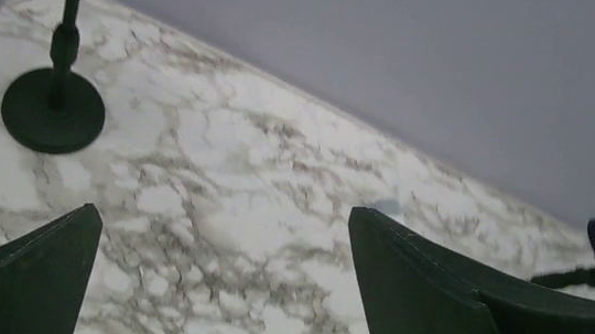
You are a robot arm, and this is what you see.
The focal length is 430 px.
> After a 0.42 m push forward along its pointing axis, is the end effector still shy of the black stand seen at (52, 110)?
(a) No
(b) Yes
(a) No
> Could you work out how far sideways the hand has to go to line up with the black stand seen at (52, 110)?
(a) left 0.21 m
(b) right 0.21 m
(a) left 0.21 m
